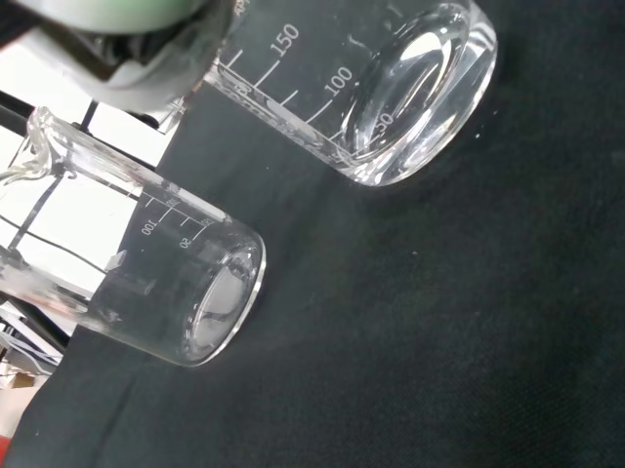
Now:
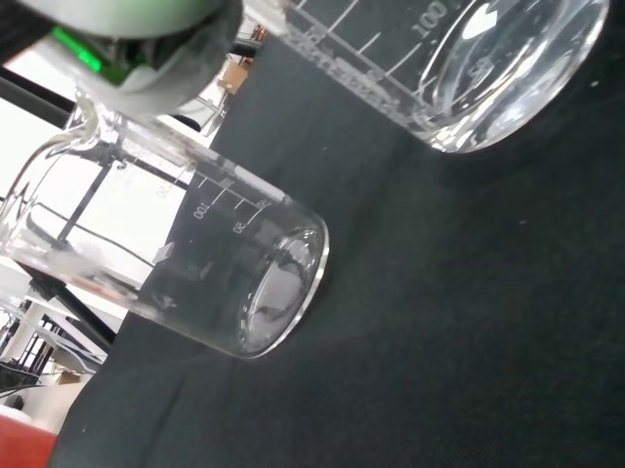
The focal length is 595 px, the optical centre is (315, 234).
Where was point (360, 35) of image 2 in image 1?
[281, 91]
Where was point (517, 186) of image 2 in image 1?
[414, 221]
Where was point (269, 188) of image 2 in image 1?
[211, 209]
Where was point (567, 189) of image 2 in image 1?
[449, 227]
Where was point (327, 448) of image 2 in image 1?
[252, 446]
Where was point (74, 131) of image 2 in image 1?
[27, 164]
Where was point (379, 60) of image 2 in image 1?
[299, 112]
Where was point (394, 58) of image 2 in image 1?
[311, 111]
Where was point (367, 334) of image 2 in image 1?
[291, 346]
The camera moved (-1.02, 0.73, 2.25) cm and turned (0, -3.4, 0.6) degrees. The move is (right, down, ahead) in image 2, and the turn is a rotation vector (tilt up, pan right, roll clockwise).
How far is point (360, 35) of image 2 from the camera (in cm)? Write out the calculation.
In image 1: (281, 91)
Lens distortion: small
With the camera's turn undone = (281, 91) rotated by (0, 3.4, -0.6) degrees = (315, 91)
Disparity in y = 91 − 35 = 56 px
Pixels from centre = 91 − 234 = -143 px
Depth = (focal length × move down − pixels from centre × move ahead) ÷ disparity = (595 × 0.73 − (-143) × 2.25) ÷ 56 = (434.35 − (-321.75)) ÷ 56 = 756.1 ÷ 56 = 13.5 cm
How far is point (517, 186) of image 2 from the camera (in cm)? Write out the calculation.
In image 1: (414, 221)
Lens distortion: small
With the camera's turn undone = (414, 221) rotated by (0, 3.4, -0.6) degrees = (451, 220)
Disparity in x = 451 − 517 = -66 px
Pixels from centre = 451 − 315 = 136 px
Depth = (focal length × move right − pixels from centre × move ahead) ÷ disparity = (595 × (-1.02) − 136 × 2.25) ÷ (-66) = (-606.9 − 306) ÷ (-66) = -912.9 ÷ (-66) = 13.8 cm
